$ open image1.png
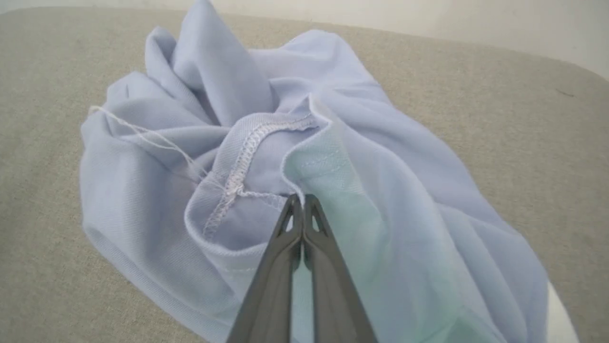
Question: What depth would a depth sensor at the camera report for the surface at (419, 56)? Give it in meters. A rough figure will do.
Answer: Approximately 0.26 m

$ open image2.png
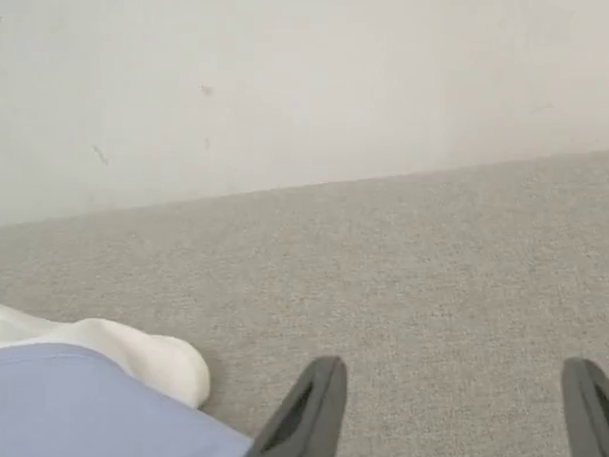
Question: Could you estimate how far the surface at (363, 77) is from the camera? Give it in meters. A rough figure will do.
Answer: Approximately 0.56 m

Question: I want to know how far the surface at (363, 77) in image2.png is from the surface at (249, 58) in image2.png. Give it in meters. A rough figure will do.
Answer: Approximately 0.10 m

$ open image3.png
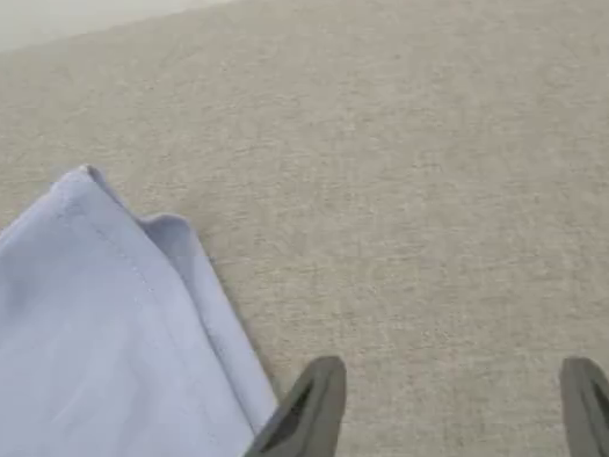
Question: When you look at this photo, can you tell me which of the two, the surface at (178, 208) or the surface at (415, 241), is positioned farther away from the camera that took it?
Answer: The surface at (178, 208)

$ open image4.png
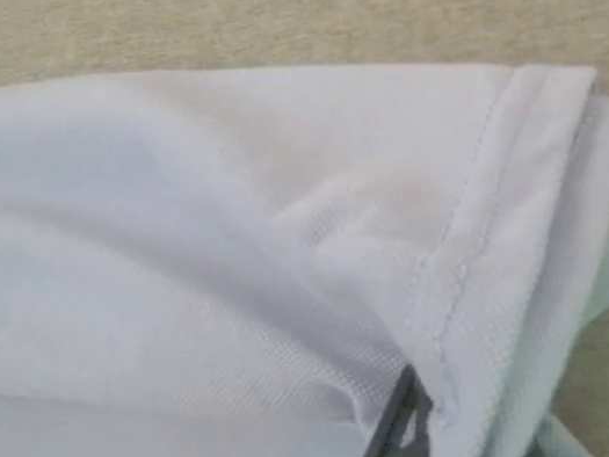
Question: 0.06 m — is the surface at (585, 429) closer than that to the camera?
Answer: No

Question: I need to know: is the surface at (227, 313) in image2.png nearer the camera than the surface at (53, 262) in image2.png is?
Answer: Yes

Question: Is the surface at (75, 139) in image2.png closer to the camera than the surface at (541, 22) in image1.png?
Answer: No

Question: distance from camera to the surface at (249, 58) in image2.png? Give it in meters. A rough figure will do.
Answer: Approximately 0.57 m

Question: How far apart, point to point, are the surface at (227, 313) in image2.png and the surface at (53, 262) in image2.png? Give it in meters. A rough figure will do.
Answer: Approximately 0.16 m

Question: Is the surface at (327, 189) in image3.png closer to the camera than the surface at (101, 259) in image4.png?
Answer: No

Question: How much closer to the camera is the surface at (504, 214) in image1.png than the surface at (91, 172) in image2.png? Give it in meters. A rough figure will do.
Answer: 0.50 m

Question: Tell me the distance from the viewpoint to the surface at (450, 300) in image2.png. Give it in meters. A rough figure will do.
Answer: Approximately 0.29 m

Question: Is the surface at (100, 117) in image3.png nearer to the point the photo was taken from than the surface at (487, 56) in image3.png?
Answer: No

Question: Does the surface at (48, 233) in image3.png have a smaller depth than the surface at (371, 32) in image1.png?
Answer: Yes

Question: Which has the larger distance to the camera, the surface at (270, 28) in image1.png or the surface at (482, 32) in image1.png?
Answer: The surface at (482, 32) in image1.png

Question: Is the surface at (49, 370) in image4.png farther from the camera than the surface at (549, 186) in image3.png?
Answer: No

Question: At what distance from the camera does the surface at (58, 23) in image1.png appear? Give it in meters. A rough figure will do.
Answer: Approximately 0.37 m

